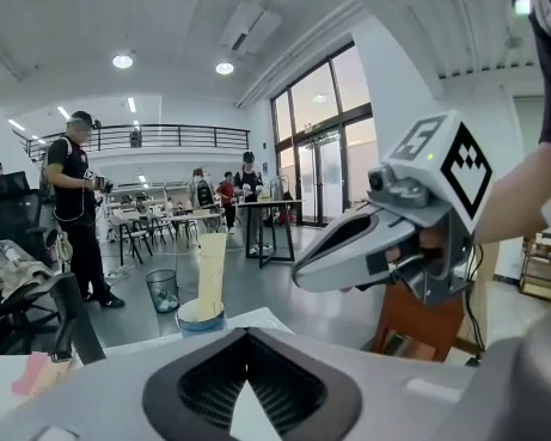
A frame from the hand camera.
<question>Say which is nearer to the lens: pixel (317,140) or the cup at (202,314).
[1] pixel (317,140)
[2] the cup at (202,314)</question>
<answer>2</answer>
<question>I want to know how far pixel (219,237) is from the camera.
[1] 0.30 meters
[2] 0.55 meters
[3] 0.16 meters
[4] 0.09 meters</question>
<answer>1</answer>
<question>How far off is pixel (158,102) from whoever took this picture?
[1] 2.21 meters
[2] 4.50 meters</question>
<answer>2</answer>
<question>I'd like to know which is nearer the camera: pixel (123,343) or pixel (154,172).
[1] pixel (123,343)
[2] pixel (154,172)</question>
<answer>1</answer>
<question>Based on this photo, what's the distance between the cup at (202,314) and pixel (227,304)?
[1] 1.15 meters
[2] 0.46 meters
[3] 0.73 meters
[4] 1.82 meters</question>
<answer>1</answer>
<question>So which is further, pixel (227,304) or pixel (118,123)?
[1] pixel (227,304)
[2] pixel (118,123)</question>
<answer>2</answer>
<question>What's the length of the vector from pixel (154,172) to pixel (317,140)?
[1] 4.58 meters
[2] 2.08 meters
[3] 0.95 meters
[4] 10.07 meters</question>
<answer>1</answer>
